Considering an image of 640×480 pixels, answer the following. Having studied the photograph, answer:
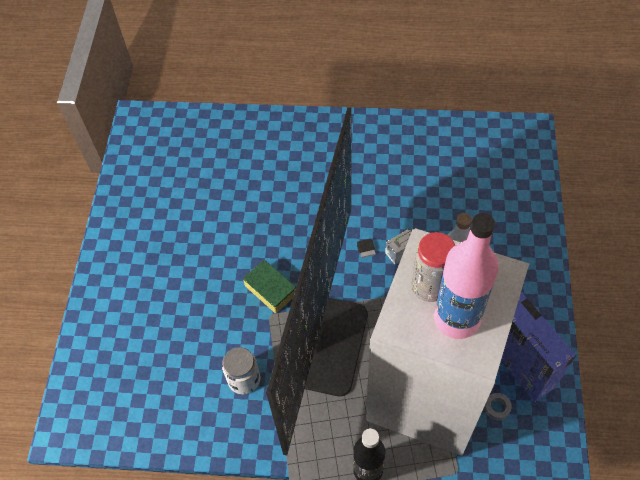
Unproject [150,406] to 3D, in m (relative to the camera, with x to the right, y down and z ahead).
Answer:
(-0.362, 0.355, 1.691)

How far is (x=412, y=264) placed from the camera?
1.362 meters

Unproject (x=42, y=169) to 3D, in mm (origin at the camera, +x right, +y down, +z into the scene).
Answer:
(-1065, -270, 3039)

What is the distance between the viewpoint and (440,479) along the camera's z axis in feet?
5.225

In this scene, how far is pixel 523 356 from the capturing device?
1597 millimetres

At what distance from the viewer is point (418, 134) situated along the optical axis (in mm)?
2032

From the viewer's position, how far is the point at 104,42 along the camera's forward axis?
9.606 ft

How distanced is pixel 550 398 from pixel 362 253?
523 mm

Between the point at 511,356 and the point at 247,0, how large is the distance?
7.665ft

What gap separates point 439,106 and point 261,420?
71.62 inches

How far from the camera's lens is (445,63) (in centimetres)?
323.9

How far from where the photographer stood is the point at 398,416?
1555 millimetres

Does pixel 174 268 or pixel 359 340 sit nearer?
pixel 359 340

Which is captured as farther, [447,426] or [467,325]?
[447,426]

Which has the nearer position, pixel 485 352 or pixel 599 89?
pixel 485 352

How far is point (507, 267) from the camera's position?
1353mm

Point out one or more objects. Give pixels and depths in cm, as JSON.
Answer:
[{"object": "plug", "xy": [366, 248], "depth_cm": 185.5}, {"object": "bottle", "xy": [368, 456], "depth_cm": 144.9}]

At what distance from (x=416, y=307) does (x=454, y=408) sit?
0.218 metres
